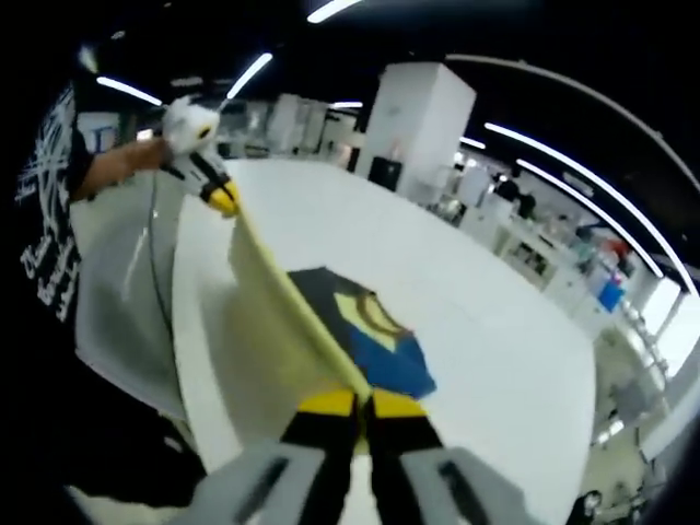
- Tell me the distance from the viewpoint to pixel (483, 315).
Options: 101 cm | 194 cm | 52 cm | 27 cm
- 52 cm
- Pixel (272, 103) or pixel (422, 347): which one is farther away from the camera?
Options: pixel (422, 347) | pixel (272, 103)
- pixel (272, 103)
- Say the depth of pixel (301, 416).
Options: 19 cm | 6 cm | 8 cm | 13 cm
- 8 cm
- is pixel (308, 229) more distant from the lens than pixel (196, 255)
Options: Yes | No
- Yes
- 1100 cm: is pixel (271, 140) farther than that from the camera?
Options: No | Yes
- No
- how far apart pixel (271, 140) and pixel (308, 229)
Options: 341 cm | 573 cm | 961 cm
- 573 cm
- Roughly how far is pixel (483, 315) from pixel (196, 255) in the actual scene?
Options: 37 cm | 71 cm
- 71 cm
